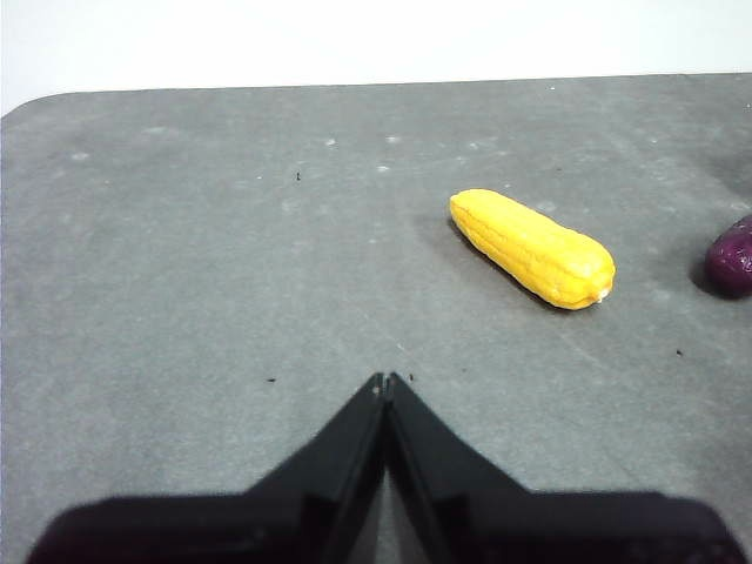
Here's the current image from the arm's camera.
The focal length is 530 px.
Left or right: where is the yellow chunk relative to the jaws?
Right.
Tool tip moves 9 centimeters along its heading. Still short of the yellow chunk afterwards?
Yes.
